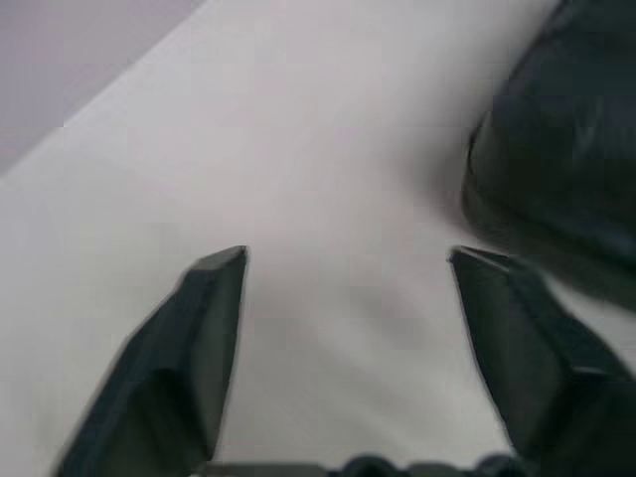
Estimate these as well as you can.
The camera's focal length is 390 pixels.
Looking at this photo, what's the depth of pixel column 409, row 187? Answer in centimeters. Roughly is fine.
~18 cm
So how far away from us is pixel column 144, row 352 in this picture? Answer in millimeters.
~63 mm
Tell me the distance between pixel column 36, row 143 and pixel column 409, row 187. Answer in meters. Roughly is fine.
~0.22 m
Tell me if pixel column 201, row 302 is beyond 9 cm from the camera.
No
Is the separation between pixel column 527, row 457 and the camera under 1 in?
No
